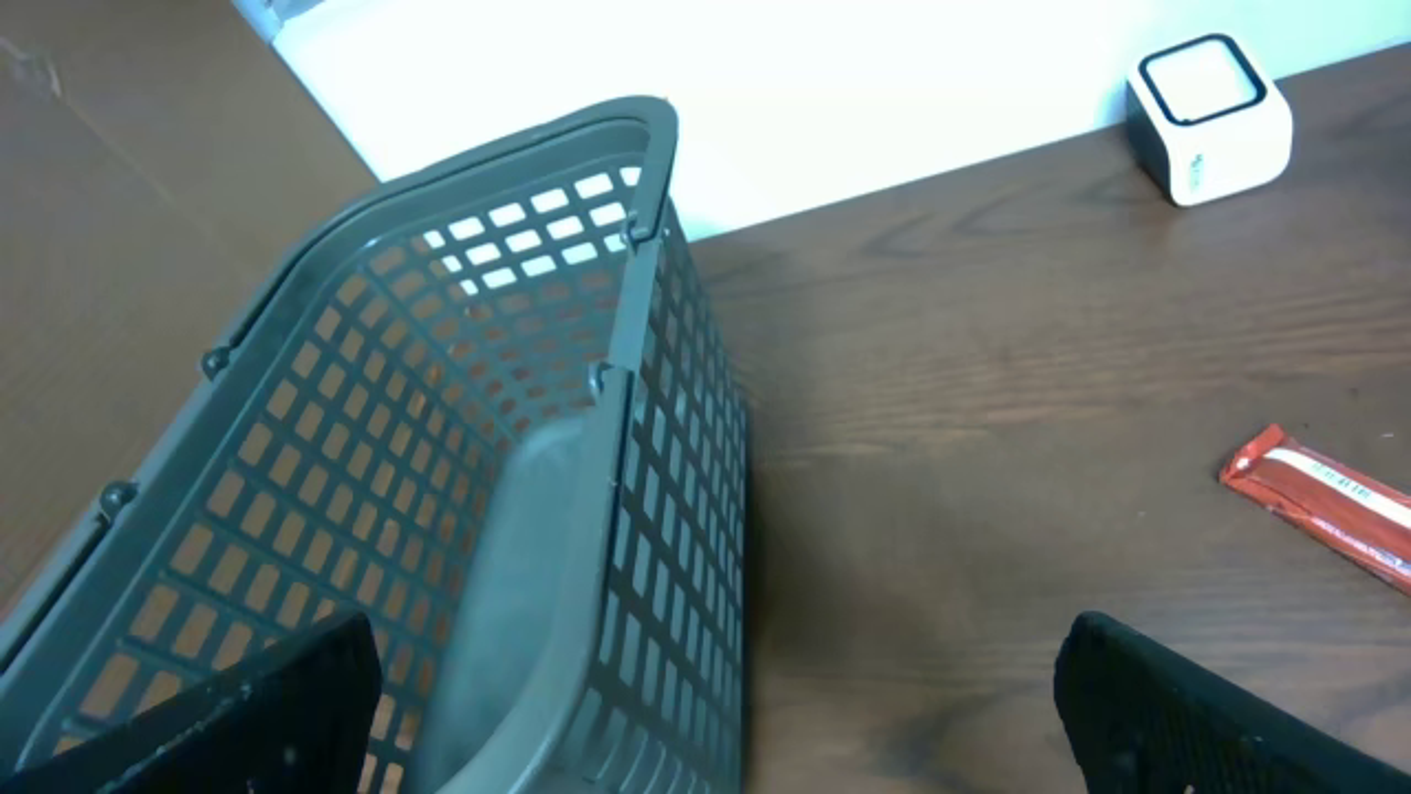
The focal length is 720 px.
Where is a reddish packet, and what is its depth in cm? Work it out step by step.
Pixel: (1330, 499)
Edges: (1314, 535), (1353, 471)
Size in the image = √((1353 − 1314)² + (535 − 471)²) = 75 px
True size ≈ 4.1 cm
Depth = focal length × true size / size in the image = 720 × 4.1 / 75 = 39.4 cm
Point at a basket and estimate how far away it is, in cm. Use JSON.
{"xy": [457, 428], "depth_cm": 62.2}
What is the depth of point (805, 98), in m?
0.706
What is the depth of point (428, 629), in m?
0.530
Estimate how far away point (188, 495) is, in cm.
37.8
